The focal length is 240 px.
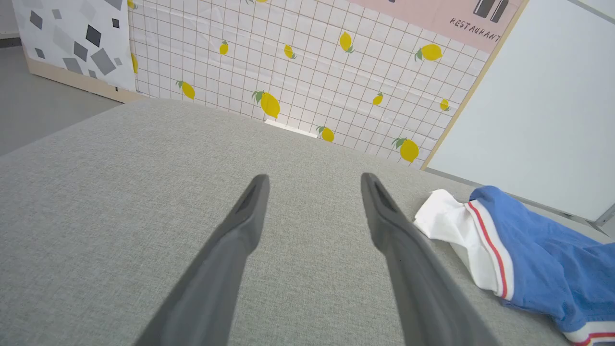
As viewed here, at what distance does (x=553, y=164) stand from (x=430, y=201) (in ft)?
4.312

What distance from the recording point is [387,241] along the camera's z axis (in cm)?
7.8

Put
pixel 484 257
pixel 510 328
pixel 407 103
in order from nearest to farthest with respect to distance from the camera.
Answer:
pixel 510 328 → pixel 484 257 → pixel 407 103

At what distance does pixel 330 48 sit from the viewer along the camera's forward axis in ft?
2.633

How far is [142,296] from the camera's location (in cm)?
15.7

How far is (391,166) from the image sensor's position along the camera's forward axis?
0.429 m

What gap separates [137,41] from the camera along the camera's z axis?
87.0cm

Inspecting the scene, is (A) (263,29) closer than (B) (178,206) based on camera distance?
No

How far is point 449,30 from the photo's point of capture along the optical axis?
2.406 ft

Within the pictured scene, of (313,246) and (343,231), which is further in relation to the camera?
(343,231)

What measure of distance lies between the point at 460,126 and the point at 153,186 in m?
1.221

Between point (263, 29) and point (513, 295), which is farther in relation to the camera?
point (263, 29)

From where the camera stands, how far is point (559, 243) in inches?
10.79

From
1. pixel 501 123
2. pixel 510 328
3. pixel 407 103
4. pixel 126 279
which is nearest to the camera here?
pixel 126 279

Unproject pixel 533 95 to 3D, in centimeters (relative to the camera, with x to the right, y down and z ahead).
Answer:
(97.3, -29.2, 96.2)

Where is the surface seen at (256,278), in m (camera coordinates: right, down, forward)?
(-0.040, 0.092, 0.186)

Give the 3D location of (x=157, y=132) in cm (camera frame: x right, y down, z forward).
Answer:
(-20.5, -4.3, 32.1)

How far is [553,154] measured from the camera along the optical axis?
107.6 centimetres

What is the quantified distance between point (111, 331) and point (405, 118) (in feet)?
3.106

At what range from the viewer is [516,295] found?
21.7cm

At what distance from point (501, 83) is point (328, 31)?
776mm

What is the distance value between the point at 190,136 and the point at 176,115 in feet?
0.268

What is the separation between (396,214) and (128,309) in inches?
7.20
